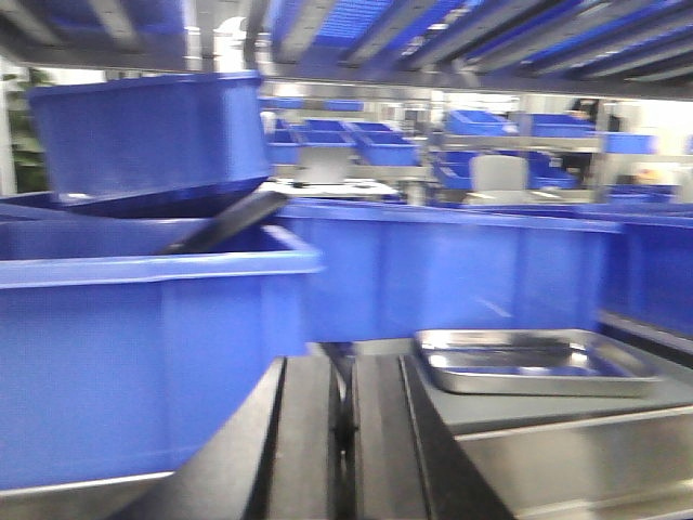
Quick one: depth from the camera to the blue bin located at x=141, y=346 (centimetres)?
39.0 cm.

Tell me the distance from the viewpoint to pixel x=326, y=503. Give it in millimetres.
75 mm.

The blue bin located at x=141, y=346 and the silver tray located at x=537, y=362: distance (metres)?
0.466 m.

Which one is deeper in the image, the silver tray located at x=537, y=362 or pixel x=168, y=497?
The silver tray located at x=537, y=362.

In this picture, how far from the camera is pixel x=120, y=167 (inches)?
30.3 in.

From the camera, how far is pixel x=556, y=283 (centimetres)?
72.4 cm.

